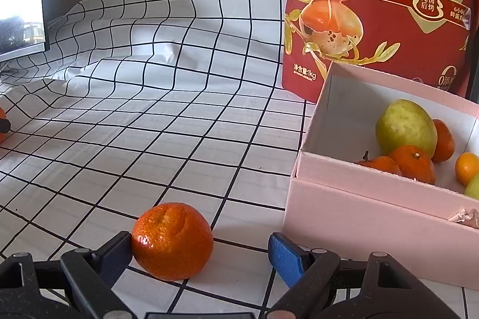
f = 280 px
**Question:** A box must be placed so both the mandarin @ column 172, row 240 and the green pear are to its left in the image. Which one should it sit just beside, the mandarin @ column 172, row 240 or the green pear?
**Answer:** the green pear

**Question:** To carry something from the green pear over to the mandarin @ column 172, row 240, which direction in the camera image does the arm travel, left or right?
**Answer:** left

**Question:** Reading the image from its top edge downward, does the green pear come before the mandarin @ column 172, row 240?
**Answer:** yes

